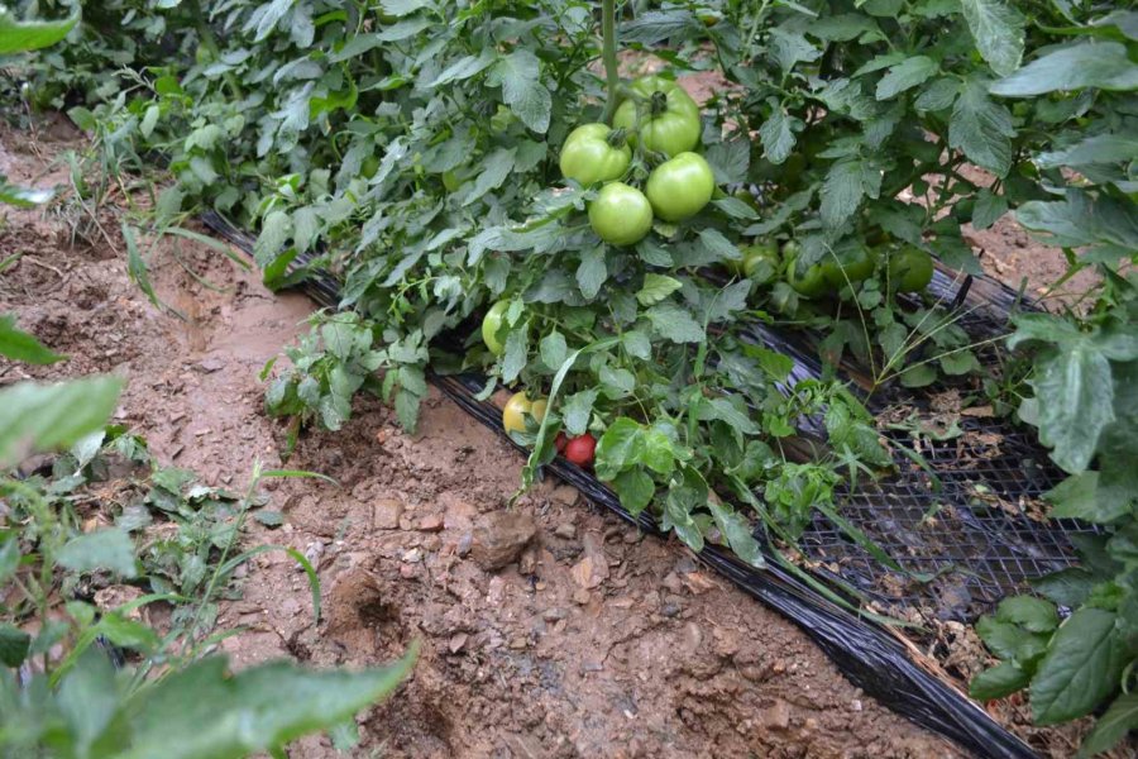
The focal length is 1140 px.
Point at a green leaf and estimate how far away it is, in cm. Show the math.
Pixel: (1077, 668)
Endpoints: (1045, 724), (1110, 612)
Span in the image = √((1110 − 1045)² + (724 − 612)²) = 129 px
Real span ≈ 9.9 cm
Depth = focal length × real span / span in the image = 1140 × 9.9 / 129 = 87.5 cm
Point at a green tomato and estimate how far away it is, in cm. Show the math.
Pixel: (661, 117)
Endpoints: (630, 85), (698, 143)
Span in the image = √((698 − 630)² + (143 − 85)²) = 89 px
Real span ≈ 8.5 cm
Depth = focal length × real span / span in the image = 1140 × 8.5 / 89 = 108.9 cm
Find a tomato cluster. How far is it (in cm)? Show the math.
Pixel: (651, 139)
Endpoints: (606, 242), (677, 85)
Span in the image = √((677 − 606)² + (242 − 85)²) = 172 px
Real span ≈ 15.9 cm
Depth = focal length × real span / span in the image = 1140 × 15.9 / 172 = 105.4 cm
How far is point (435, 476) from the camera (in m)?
1.21
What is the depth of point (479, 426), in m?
1.26
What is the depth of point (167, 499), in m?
1.10
